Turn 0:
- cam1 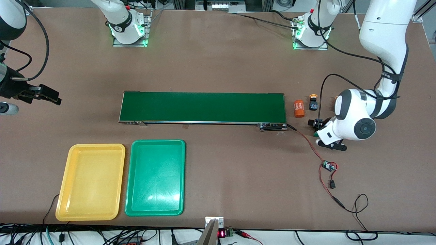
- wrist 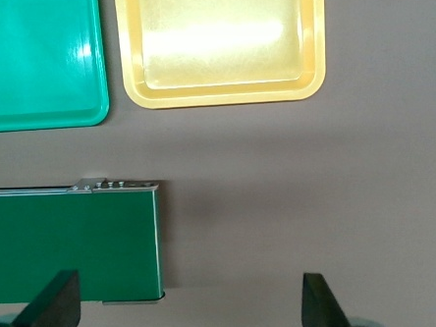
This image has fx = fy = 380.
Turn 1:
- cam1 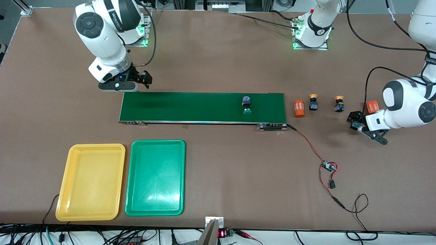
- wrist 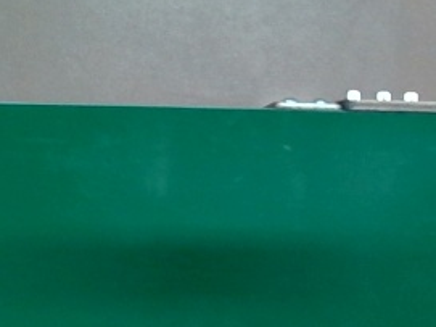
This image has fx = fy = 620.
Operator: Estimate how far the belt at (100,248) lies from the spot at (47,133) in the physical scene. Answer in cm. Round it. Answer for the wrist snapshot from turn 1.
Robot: ~6 centimetres
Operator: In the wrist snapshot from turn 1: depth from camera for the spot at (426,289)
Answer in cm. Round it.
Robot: Close to 31 centimetres.
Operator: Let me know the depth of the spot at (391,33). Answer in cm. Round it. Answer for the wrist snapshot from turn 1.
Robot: About 37 centimetres from the camera.
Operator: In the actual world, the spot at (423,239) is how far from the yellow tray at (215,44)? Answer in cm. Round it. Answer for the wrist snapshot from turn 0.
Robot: It's about 42 centimetres.
